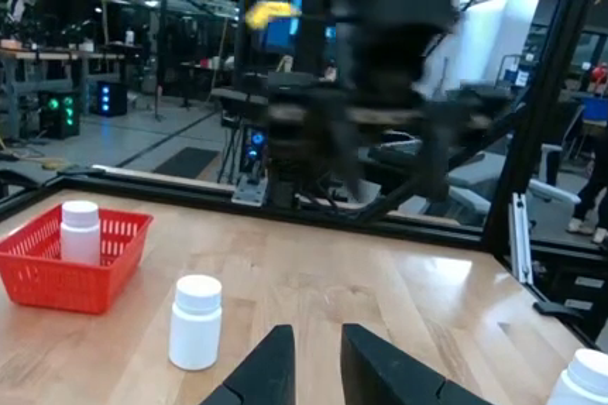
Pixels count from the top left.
Q: Were the white cap at (598,373) swapped with the bottle at (193,339), would the white cap at (598,373) move toward the right side of the frame?
A: no
Q: Turning the photo 90 degrees so its right edge becomes the bottom, would the white cap at (598,373) be below or above the gripper?
A: below
Q: Suppose someone nudged the bottle at (193,339) closer to the gripper. In the camera's view, would it shift right or left?
A: right
Q: Should the camera pan left to bring the basket at (50,282) to the centre of the shot?
A: yes
Q: If the basket at (50,282) must leave the photo by the nearest side, which way does it travel, right or left?
A: left
